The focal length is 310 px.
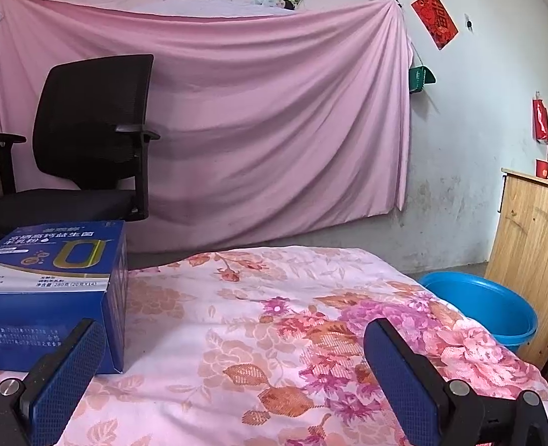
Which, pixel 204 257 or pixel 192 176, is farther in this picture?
pixel 192 176

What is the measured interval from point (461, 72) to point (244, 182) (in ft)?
5.251

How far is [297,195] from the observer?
1281mm

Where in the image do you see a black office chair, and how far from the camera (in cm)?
(80, 156), 87.0 cm

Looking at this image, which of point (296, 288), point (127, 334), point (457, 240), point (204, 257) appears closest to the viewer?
point (127, 334)

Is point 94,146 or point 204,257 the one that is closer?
point 204,257

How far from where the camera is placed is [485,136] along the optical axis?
1.737m

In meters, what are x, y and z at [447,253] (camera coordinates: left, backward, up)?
(-1.187, -1.845, -0.188)

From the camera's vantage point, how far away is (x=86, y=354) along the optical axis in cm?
7.8

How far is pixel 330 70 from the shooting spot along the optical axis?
3.981ft

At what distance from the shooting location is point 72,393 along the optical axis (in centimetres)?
6.5

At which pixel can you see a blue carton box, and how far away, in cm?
(40, 292), 15.2 cm

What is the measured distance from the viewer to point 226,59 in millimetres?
1058

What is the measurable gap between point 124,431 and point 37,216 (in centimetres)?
62.9

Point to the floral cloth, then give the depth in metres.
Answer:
(230, 377), 0.206 metres

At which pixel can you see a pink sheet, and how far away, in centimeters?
(230, 116), 112.8 centimeters

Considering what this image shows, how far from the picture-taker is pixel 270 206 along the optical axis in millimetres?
1256

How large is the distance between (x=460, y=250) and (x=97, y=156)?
220.2 cm

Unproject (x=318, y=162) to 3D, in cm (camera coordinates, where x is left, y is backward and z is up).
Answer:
(-19.0, -128.0, 25.4)

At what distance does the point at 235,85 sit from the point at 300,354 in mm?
1105

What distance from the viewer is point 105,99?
2.794 ft
